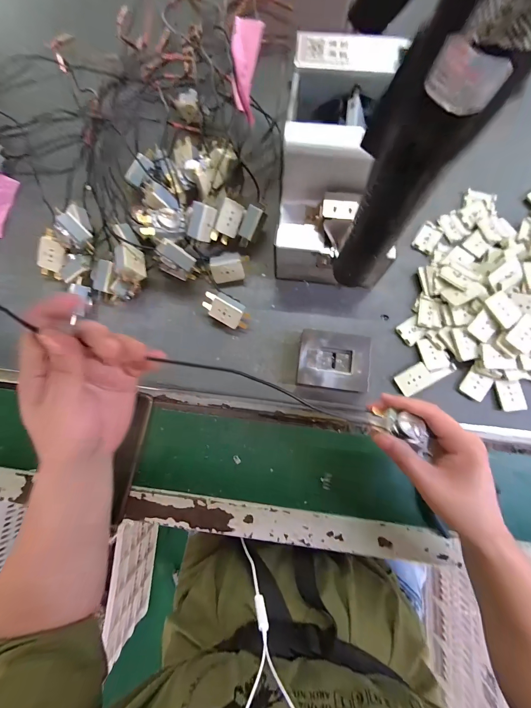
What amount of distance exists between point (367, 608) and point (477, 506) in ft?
0.643

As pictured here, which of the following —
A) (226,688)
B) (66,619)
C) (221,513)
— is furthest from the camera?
(221,513)

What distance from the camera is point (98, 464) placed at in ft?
0.798

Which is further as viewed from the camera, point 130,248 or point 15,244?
point 15,244

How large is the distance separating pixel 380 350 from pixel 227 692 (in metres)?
0.345

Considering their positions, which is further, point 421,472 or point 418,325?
point 418,325

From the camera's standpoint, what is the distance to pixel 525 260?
348mm

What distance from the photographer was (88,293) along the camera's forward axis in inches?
14.47

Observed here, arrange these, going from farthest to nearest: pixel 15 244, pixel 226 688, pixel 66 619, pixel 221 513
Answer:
pixel 15 244 → pixel 221 513 → pixel 66 619 → pixel 226 688

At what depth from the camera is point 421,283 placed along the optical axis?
36.7cm

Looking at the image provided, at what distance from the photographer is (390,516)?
358 mm

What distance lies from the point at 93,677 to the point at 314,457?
0.286 meters

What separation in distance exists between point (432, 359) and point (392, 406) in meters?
0.122

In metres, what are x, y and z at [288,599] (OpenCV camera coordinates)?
(0.026, 0.276, 0.333)

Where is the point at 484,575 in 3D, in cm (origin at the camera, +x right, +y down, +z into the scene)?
(19.7, 19.9, 26.7)

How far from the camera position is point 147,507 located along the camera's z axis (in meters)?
0.371

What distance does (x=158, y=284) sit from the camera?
1.272 feet

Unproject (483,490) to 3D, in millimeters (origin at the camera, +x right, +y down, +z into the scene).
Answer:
(181, 113, 246)

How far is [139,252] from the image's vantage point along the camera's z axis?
1.185 feet

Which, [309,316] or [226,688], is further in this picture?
[309,316]

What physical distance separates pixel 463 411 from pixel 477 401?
0.019 m

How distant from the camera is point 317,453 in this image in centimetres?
37.3

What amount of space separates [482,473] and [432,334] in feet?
0.547
